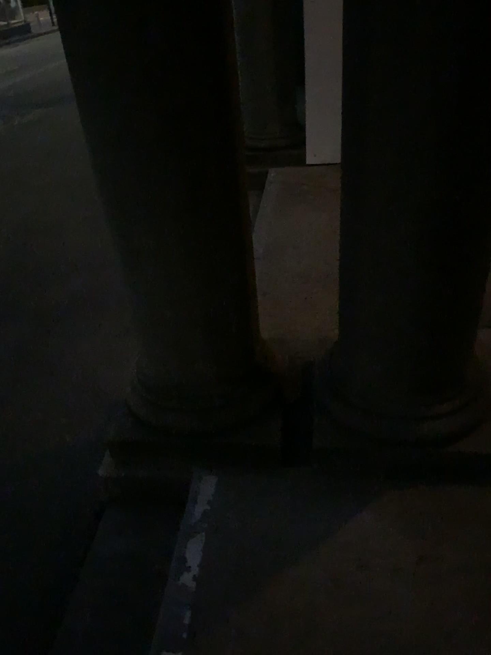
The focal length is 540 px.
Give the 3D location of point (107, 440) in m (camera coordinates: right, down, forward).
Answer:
(-0.49, 0.42, 1.92)

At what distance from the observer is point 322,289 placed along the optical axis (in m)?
2.60

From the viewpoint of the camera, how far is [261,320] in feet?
7.98

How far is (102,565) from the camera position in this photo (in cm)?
170

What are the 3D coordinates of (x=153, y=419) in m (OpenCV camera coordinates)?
(-0.30, 0.33, 1.78)

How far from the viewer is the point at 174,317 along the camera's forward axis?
1564 mm

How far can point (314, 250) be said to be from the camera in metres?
2.94

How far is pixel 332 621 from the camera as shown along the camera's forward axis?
1.34m

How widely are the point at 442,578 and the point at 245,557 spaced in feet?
1.70

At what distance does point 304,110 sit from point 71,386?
2.76 metres

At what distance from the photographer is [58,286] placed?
3.38 m

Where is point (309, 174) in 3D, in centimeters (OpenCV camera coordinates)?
(47, -105, 388)

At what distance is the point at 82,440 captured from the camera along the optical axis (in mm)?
2199

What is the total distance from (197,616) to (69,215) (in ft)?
12.1

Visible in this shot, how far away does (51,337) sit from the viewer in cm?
289

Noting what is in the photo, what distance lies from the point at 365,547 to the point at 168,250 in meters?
0.97
